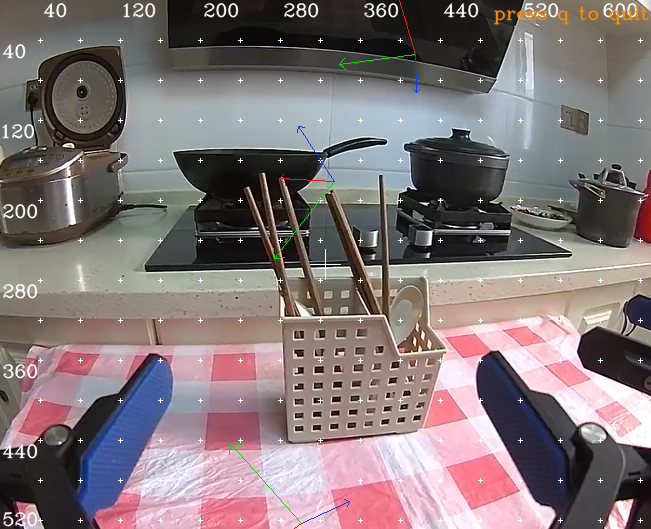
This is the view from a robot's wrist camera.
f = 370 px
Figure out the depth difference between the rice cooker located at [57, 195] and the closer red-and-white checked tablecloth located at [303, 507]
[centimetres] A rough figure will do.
30 cm
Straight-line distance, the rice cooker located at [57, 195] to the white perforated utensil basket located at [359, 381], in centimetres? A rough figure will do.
64 cm
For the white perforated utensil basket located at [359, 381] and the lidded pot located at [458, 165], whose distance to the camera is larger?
The lidded pot
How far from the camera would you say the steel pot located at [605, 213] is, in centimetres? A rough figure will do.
75 cm
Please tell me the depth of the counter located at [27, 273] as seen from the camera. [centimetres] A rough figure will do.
46 cm
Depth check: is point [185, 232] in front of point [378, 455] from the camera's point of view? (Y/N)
N
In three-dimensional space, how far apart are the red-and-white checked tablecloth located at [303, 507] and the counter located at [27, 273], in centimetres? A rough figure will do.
54 cm
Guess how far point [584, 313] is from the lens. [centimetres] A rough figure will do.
66 cm
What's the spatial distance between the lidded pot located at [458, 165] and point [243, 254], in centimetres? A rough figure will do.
46 cm
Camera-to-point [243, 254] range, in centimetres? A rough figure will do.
58 cm
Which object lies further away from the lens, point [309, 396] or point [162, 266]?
Point [162, 266]
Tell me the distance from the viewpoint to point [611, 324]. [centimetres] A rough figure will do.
71 cm
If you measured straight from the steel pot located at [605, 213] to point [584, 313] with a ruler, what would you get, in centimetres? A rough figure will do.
30 cm
